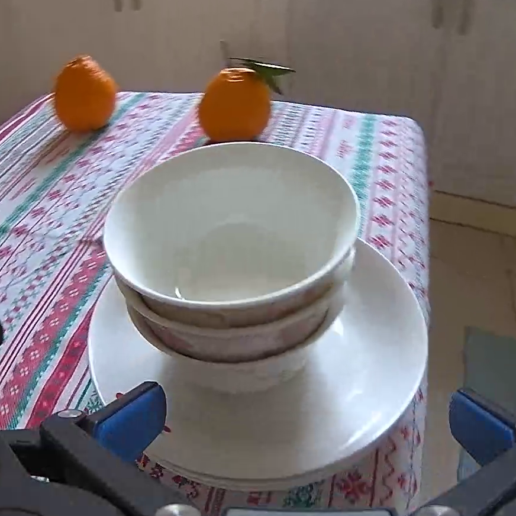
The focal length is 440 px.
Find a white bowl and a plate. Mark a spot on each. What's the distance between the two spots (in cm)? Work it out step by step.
White bowl: pixel (230, 235), depth: about 22.6 cm
Plate: pixel (296, 432), depth: about 21.2 cm
Offset in the image plane: about 10.5 cm
Depth offset = 22.6 - 21.2 = 1.4 cm
Distance = sqrt(offset in the image plane^2 + depth offset^2) = sqrt(10.5^2 + 1.4^2) = 10.6 cm
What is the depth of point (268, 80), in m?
0.42
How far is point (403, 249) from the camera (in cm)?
34.8
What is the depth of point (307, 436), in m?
0.21
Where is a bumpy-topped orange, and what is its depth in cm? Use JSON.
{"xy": [86, 93], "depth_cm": 42.2}
